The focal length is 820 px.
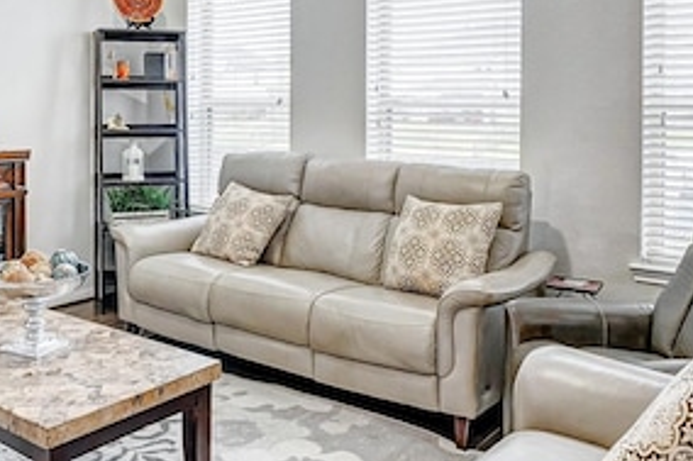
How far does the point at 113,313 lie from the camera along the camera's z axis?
16.1 ft

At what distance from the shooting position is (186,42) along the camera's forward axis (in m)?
5.26

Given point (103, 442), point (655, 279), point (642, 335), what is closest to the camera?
point (103, 442)

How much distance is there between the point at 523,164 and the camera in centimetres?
409

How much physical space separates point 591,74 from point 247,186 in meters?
1.87

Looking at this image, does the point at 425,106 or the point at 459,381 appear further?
the point at 425,106

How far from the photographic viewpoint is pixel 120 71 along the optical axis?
505 centimetres

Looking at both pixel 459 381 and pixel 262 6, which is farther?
pixel 262 6

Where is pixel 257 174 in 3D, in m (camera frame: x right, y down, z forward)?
(-0.51, -0.32, 4.56)

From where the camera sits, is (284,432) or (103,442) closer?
(103,442)

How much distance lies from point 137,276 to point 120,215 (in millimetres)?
883

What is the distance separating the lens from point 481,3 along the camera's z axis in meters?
4.13

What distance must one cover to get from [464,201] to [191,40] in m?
2.37

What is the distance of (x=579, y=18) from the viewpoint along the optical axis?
3.84 m

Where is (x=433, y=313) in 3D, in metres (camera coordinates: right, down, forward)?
(0.33, 0.32, 3.35)

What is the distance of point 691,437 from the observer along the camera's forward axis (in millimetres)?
1569

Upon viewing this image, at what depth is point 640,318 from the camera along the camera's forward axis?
310cm

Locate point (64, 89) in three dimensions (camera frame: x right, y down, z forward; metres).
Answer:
(-1.78, -0.89, 4.95)

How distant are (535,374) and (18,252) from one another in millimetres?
3081

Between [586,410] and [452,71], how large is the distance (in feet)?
7.97

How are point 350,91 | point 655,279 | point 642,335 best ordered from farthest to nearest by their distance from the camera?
point 350,91
point 655,279
point 642,335

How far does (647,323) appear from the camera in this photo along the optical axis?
3.12 metres

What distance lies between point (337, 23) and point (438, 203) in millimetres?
1313
